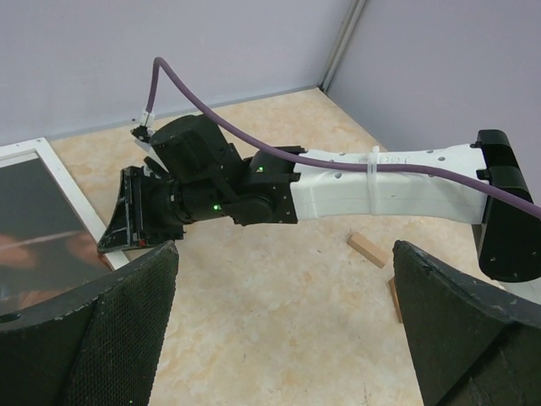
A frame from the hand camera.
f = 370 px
> Camera distance of the wooden blocks seen at (x=367, y=249) (inches)? A rough figure will do.
25
> From where the camera stands, is pixel (x=166, y=277) or pixel (x=259, y=366) closer?
pixel (x=166, y=277)
> Distance of pixel (x=363, y=384) from the lens (inches)? A rough figure will do.
19
> distance from camera to pixel (x=516, y=288) (inches)? A rough figure will do.
14
